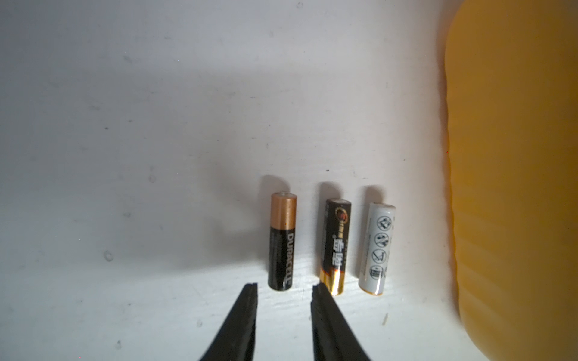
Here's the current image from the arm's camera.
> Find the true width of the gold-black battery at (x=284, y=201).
1.3 cm
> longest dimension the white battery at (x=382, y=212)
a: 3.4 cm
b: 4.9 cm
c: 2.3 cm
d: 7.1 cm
b: 4.9 cm
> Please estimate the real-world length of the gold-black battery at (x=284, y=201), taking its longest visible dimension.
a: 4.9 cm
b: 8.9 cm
a: 4.9 cm
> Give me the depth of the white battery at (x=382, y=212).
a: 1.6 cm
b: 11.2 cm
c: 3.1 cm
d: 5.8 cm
b: 11.2 cm
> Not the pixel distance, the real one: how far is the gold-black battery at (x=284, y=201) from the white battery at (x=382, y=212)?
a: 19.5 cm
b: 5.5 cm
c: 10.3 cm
b: 5.5 cm
